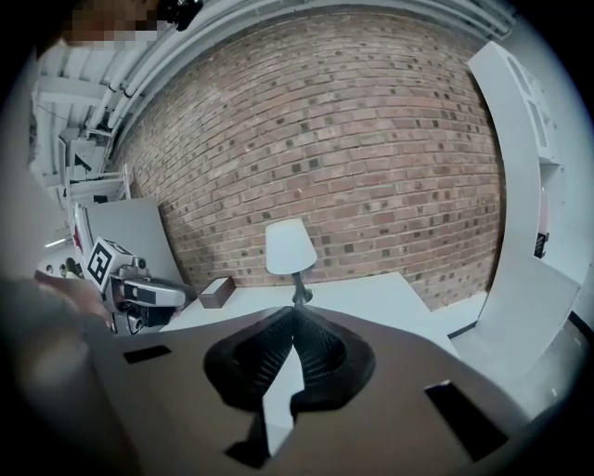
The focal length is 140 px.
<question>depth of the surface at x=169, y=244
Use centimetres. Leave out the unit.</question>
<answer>91.3</answer>
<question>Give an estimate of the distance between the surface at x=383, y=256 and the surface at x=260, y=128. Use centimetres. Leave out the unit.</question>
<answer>85.8</answer>
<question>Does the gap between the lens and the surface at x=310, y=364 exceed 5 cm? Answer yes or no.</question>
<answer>yes</answer>
